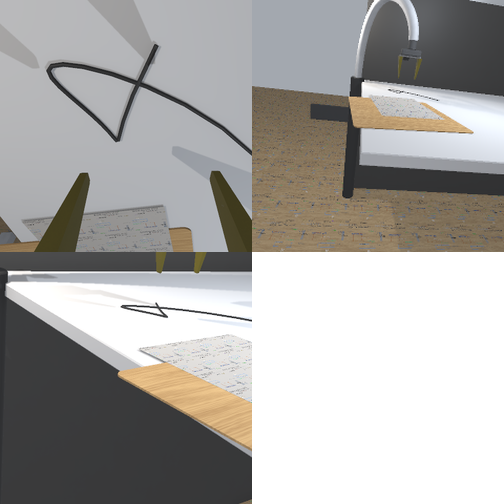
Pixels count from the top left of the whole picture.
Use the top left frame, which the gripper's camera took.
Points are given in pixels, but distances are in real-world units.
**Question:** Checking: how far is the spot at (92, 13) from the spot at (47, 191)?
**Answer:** 22.0 centimeters

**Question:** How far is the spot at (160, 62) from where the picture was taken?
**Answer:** 17.0 centimeters

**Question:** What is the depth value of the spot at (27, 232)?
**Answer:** 33.6 centimeters

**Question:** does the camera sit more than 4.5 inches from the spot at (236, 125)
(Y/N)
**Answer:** Y

